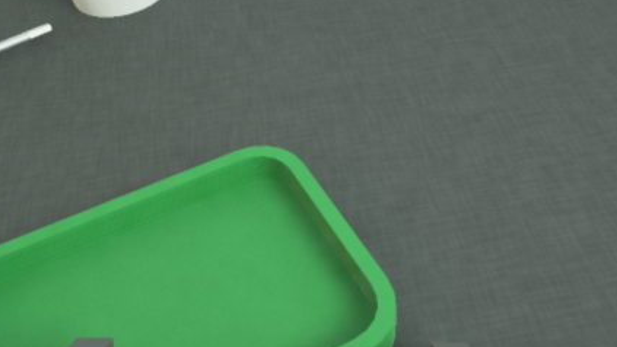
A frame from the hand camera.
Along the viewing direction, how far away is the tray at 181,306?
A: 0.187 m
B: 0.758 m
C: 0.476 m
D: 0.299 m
A: 0.187 m
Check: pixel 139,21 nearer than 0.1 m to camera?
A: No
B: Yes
A: No
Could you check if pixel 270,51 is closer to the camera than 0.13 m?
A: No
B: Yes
A: No
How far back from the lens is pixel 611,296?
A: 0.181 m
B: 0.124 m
A: 0.181 m
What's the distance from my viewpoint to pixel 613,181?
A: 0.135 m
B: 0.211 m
B: 0.211 m
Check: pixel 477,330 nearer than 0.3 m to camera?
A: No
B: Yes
B: Yes
